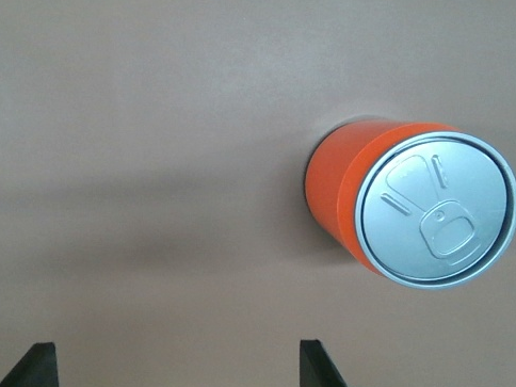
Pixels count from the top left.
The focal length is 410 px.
What is the fingertip distance to the orange can at (418, 197)? Use centimeters. Round it. Reply in plain English.
Around 34cm, I'd say.
